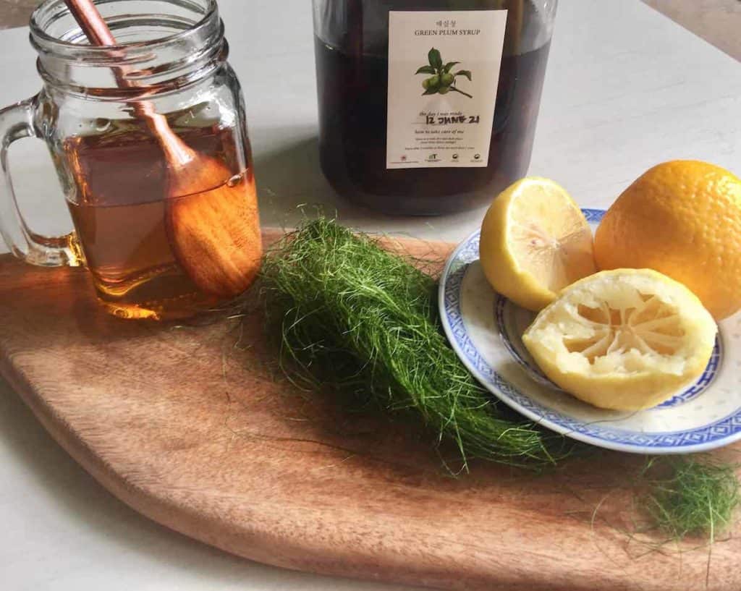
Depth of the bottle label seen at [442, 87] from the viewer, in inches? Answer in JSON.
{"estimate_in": 21.0}
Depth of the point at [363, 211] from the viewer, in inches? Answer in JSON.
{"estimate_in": 23.9}
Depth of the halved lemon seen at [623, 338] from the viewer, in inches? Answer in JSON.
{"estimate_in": 18.2}
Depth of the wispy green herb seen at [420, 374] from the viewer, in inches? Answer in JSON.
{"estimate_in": 18.9}
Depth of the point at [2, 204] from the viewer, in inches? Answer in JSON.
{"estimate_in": 20.6}
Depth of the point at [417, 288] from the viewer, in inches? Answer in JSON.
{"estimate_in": 20.7}
